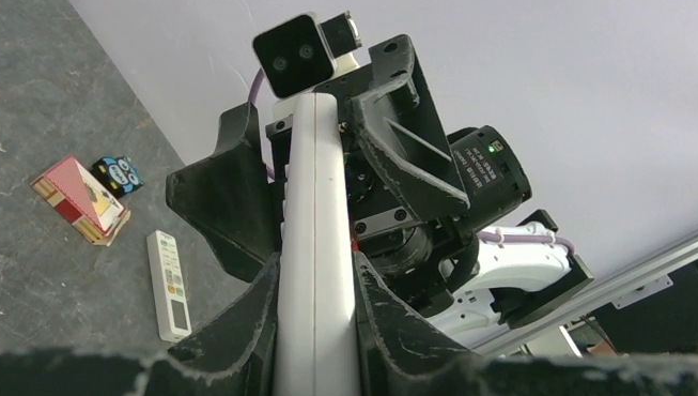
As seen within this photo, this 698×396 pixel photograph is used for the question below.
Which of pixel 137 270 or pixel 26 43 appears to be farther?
pixel 26 43

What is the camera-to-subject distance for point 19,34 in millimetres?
588

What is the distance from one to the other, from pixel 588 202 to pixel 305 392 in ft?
2.751

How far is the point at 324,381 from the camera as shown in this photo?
8.3 centimetres

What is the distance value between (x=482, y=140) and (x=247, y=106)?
0.477ft

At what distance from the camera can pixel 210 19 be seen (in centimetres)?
79.3

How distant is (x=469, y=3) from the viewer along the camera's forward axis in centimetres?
75.6

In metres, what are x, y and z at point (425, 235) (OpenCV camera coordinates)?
(0.051, 0.025, 0.310)

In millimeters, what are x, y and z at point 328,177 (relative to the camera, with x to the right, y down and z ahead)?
(-6, -6, 131)

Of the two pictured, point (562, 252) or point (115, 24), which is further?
point (115, 24)

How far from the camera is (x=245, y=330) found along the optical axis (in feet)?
0.274

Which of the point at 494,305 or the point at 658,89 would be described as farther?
the point at 658,89

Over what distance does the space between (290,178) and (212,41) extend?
751 mm

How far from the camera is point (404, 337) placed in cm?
8.3

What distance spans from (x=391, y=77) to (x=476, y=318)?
15.77 inches

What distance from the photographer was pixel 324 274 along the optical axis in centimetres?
10.2

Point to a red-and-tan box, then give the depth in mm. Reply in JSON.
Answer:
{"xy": [80, 196], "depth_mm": 496}

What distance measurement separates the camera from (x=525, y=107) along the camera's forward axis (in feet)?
2.567
